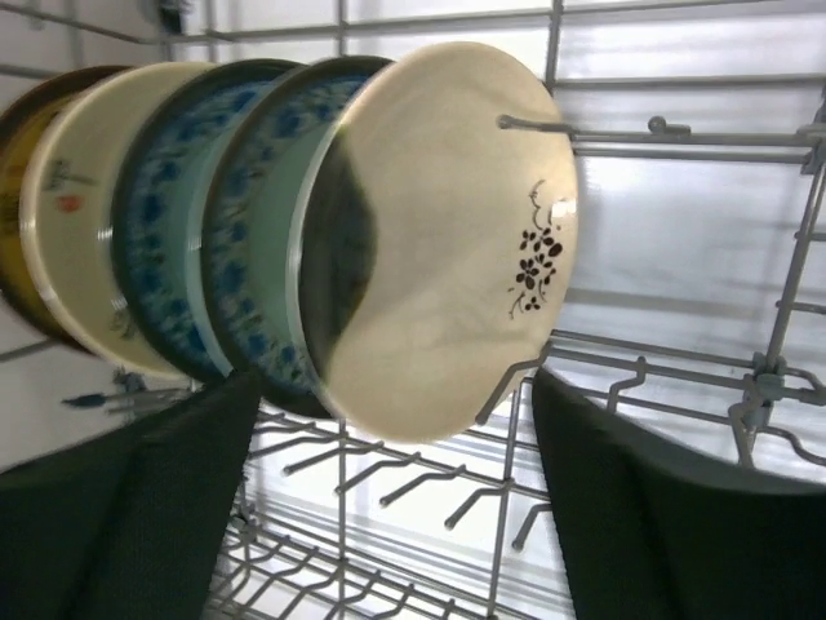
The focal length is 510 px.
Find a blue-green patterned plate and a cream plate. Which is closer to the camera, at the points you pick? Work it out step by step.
Blue-green patterned plate: at (271, 149), depth ≈ 18.3 cm
Cream plate: at (79, 155), depth ≈ 20.6 cm
Comparison: 18.3 < 20.6
Closer: blue-green patterned plate
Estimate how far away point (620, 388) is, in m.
0.274
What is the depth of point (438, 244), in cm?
20.4
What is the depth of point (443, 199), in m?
0.198
